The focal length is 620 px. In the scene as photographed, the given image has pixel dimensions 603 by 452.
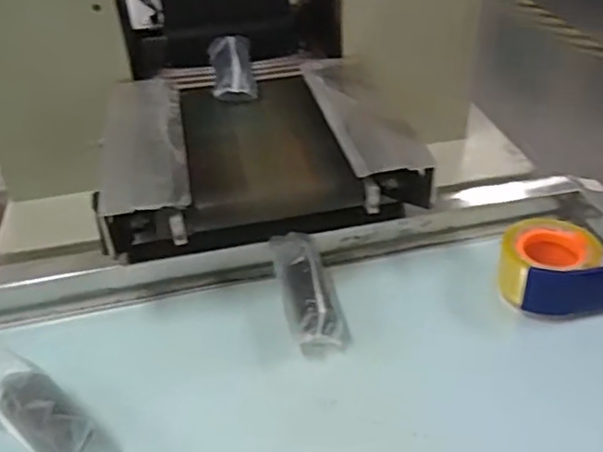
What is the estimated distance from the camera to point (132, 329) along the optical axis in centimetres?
65.9

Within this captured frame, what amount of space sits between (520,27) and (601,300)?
2316mm

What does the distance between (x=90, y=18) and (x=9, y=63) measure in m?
0.114

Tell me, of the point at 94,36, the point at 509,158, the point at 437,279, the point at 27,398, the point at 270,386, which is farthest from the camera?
the point at 509,158

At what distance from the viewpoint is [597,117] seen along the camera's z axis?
2517 millimetres

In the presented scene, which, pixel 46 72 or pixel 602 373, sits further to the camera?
pixel 46 72

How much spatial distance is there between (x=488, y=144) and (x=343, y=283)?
0.371 m

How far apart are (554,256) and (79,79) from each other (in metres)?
0.613

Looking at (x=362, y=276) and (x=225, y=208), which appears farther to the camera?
(x=362, y=276)

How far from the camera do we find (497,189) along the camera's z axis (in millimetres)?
775

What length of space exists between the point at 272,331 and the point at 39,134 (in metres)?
0.425

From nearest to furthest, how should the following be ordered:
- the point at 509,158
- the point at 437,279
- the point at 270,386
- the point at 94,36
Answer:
1. the point at 270,386
2. the point at 437,279
3. the point at 94,36
4. the point at 509,158

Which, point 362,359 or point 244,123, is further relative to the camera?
point 244,123

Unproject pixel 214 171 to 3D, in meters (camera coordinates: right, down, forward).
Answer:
(-0.091, -0.057, 0.671)

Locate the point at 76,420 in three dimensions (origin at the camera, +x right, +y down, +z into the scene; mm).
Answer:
(-188, 163, 525)

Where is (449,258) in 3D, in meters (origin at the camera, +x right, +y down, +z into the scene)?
(0.175, 0.039, 0.725)

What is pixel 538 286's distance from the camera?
635mm

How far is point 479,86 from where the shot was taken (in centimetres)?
272.7

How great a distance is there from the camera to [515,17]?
2.685 metres

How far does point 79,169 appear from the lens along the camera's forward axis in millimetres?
855

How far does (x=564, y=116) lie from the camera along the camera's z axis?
2.588 meters

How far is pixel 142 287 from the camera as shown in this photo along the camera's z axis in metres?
0.727

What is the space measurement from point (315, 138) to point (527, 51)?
7.421 feet
